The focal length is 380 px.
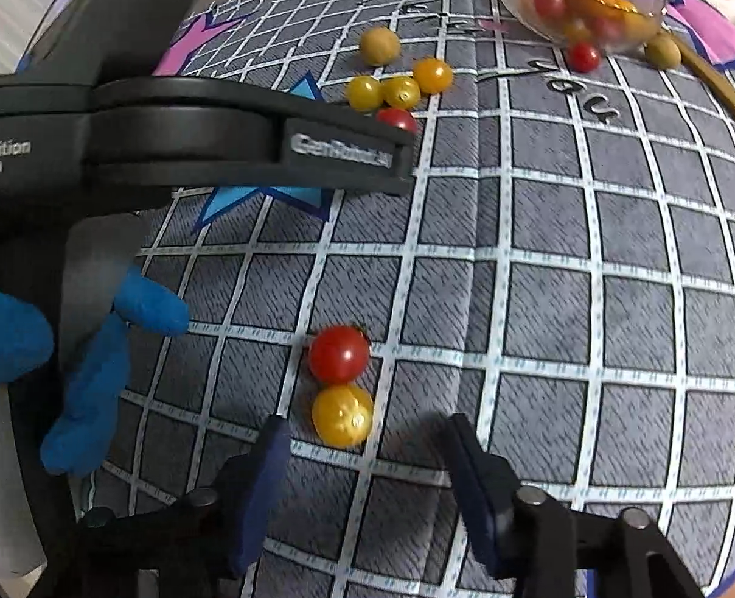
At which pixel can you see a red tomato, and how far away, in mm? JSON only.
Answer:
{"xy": [339, 353], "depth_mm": 128}

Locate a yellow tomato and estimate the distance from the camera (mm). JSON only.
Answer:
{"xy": [342, 416], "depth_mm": 118}

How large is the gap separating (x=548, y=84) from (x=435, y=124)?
76mm

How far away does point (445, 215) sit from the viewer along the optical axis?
0.514 ft

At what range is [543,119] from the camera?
164 millimetres

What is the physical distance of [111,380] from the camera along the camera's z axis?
0.089 meters

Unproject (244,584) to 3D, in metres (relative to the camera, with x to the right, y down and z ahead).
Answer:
(-0.053, 0.119, 0.118)

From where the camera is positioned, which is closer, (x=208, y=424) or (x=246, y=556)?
(x=246, y=556)

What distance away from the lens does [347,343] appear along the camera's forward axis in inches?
5.07

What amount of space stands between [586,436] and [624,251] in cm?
7.7

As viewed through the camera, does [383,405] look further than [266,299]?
No

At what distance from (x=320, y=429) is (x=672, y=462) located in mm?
133

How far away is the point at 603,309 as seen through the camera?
0.123 m

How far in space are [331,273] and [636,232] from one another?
137 mm

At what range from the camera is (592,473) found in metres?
0.103

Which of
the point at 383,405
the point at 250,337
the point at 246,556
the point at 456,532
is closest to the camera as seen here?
the point at 246,556

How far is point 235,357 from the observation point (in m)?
0.158

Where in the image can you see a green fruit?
(664, 50)

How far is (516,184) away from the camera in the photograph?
0.152 m

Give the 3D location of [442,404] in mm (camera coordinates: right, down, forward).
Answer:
(27, 37, 127)
